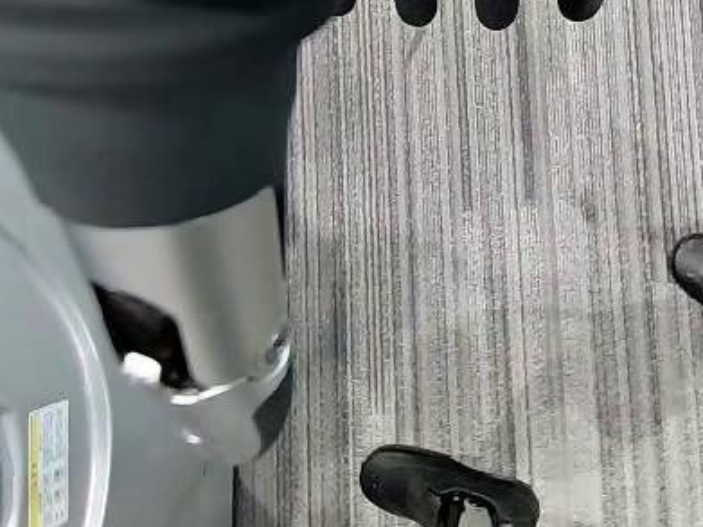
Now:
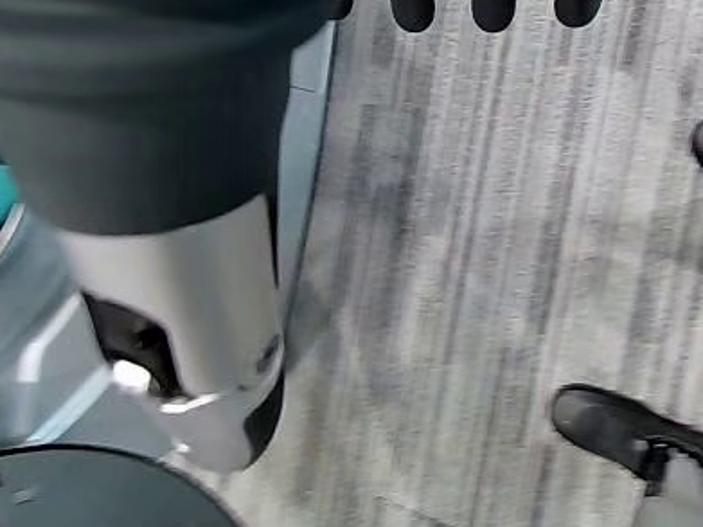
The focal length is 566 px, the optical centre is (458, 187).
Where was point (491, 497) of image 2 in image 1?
out of view
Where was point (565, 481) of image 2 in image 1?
out of view
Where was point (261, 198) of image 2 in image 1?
on the gripper
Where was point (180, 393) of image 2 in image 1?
on the gripper
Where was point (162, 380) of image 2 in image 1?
on the gripper
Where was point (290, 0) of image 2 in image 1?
on the gripper
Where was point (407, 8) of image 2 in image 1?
on the gripper
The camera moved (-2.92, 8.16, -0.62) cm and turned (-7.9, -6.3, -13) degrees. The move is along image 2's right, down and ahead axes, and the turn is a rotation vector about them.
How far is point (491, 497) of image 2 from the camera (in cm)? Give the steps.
Same point in image 1: out of view, so can't triangulate
Depth ≈ 63.6 cm
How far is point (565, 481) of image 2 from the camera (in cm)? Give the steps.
Same point in image 1: out of view, so can't triangulate
Depth ≈ 61.4 cm
